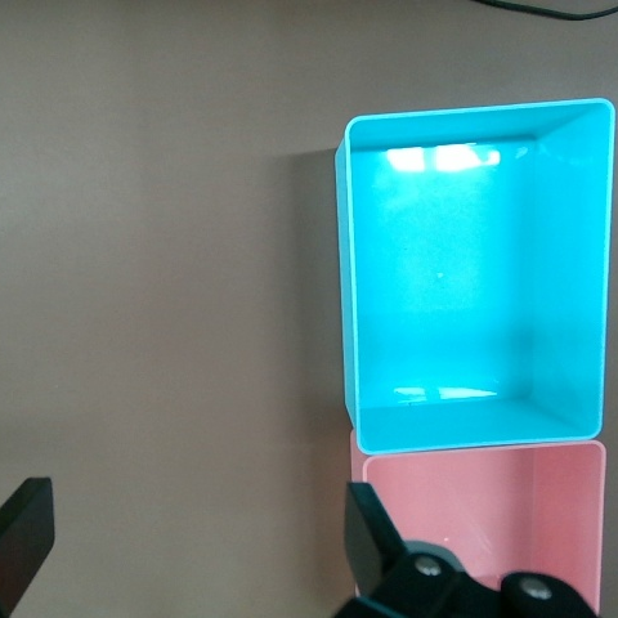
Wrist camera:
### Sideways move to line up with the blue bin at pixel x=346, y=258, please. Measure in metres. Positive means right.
0.127

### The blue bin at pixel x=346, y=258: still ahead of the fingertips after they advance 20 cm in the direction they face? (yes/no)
Yes

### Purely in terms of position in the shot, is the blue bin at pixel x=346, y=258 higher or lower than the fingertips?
Higher

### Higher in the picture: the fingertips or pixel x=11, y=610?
The fingertips

